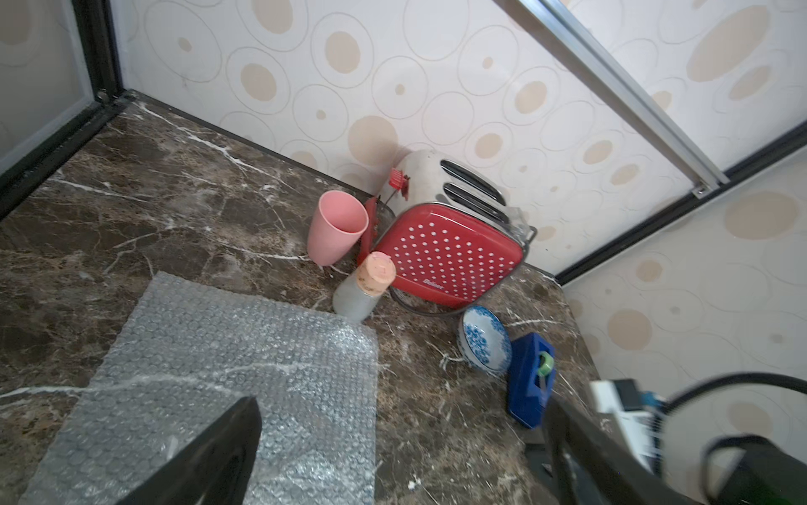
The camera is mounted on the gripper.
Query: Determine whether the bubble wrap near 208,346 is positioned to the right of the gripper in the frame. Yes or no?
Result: No.
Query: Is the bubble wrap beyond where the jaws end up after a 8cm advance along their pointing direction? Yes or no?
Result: Yes.
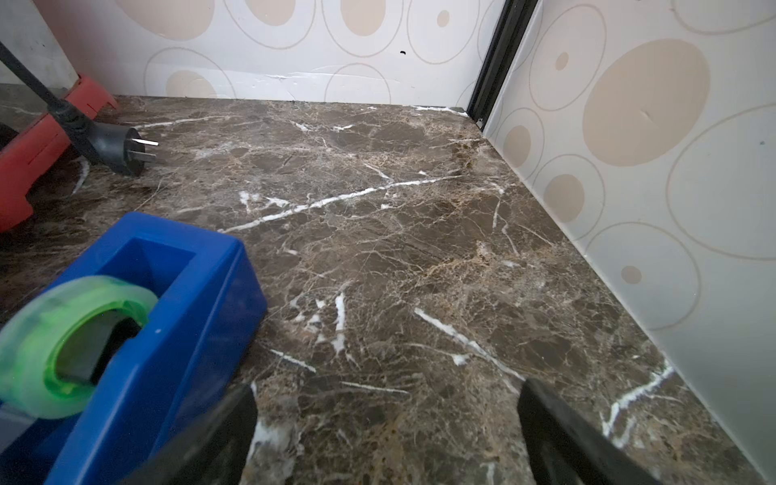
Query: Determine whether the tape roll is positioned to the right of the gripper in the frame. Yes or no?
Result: No.
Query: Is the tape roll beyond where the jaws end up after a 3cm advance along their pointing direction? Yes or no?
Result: No.
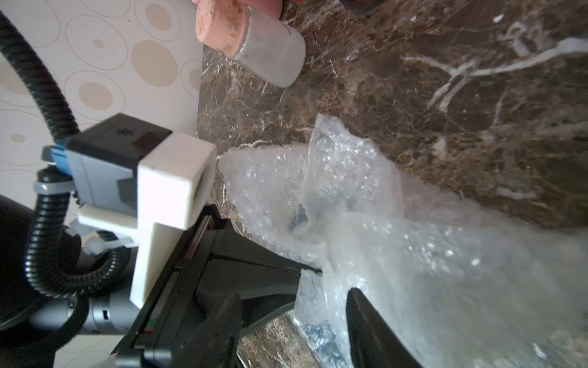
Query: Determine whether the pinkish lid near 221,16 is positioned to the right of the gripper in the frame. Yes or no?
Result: No.
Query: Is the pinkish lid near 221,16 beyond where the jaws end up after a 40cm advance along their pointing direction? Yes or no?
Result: No.
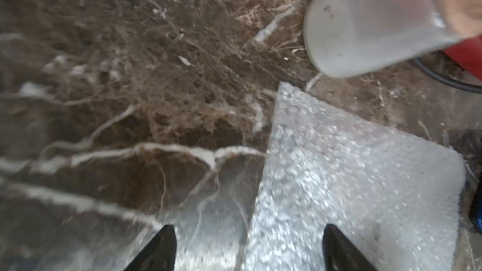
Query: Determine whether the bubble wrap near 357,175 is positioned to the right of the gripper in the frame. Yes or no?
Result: Yes.
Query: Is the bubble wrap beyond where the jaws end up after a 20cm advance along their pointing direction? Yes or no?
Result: No.
